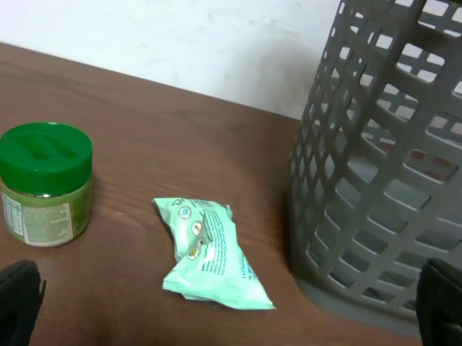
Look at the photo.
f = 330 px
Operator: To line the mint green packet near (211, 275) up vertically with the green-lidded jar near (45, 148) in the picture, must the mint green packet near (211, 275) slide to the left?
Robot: yes
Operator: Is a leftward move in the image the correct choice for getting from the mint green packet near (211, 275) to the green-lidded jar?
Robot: yes
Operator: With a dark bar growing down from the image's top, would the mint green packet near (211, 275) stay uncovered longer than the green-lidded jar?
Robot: yes
